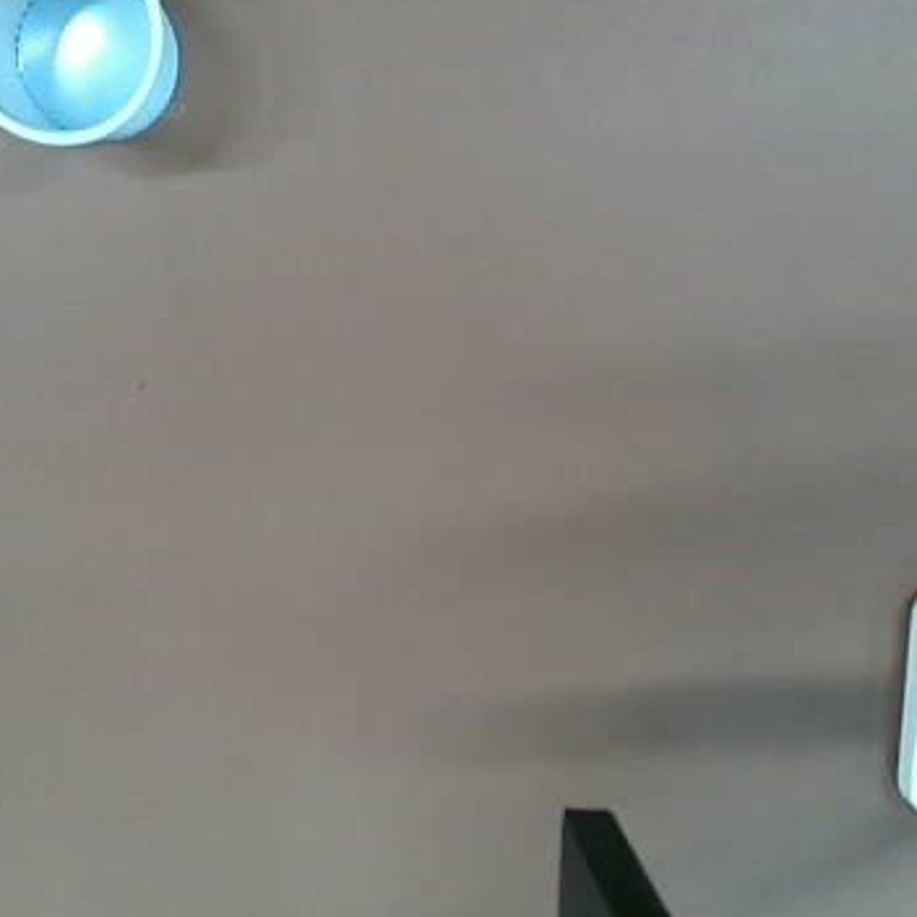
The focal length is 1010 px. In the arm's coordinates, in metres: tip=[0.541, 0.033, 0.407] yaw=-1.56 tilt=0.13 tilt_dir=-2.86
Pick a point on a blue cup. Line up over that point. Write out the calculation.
Blue cup: at (56, 22)
Where the gripper would land: (288, 398)
Offset right in the picture ≈ -0.108 m
Offset up in the picture ≈ 0.191 m
Picture right, in the arm's axes = (cos(yaw), sin(yaw)) = (cos(-1.56), sin(-1.56)) = (0.011, -1.000)
Picture up, in the arm's axes = (-sin(yaw), cos(yaw)) = (1.000, 0.011)
Move = offset right * picture right + offset up * picture up = -0.108 * (0.011, -1.000) + 0.191 * (1.000, 0.011) = (0.190, 0.110) m
Target = tip + move = (0.541, 0.033) + (0.190, 0.110) = (0.731, 0.143) m
Distance to move = sqrt(0.190^2 + 0.110^2) = 0.220 m
Lined up to begin with (within 0.02 m)? 0.220 >= 0.02, so no
